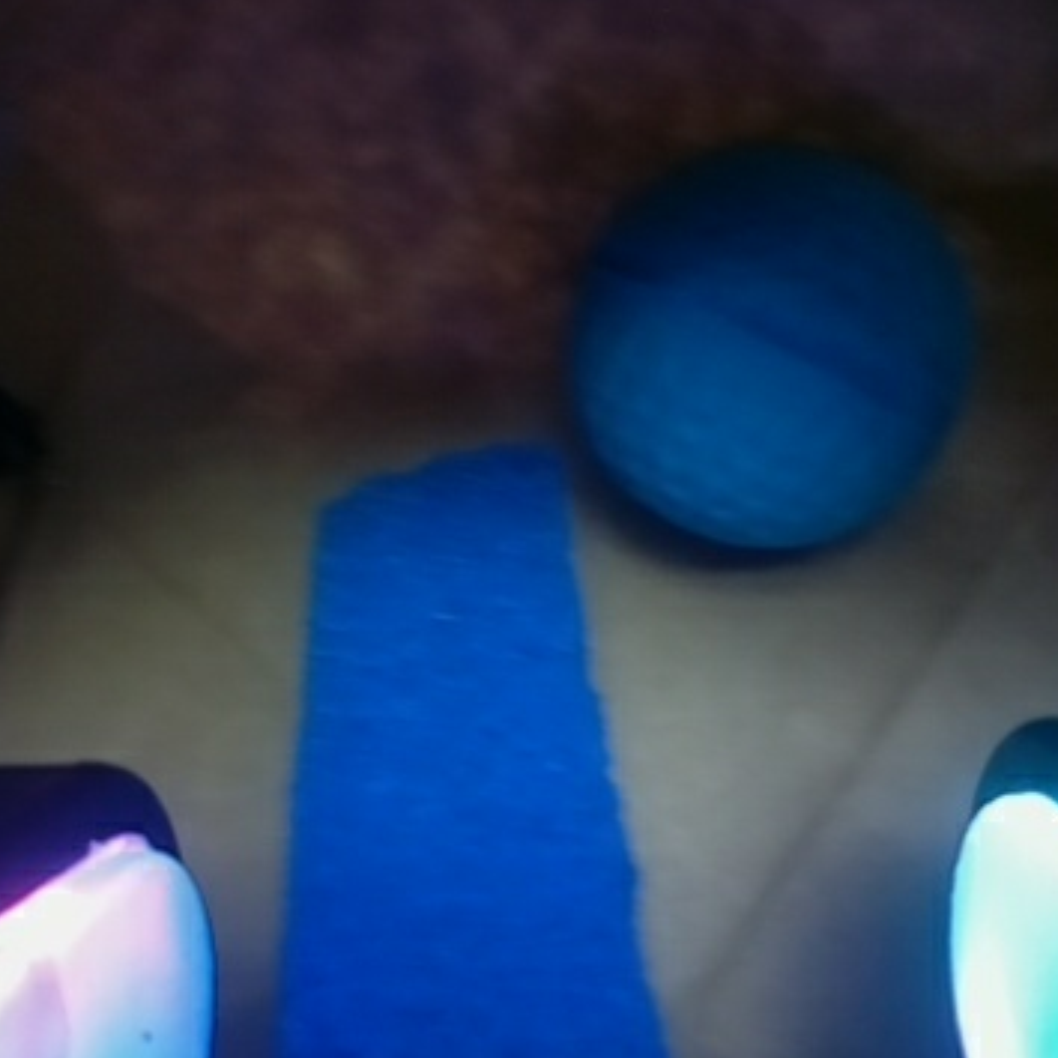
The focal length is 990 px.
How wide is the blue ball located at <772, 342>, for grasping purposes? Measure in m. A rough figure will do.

roughly 0.04 m

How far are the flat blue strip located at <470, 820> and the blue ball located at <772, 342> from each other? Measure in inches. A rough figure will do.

Close to 2 in.

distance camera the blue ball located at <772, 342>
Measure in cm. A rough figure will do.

I'd say 9 cm.

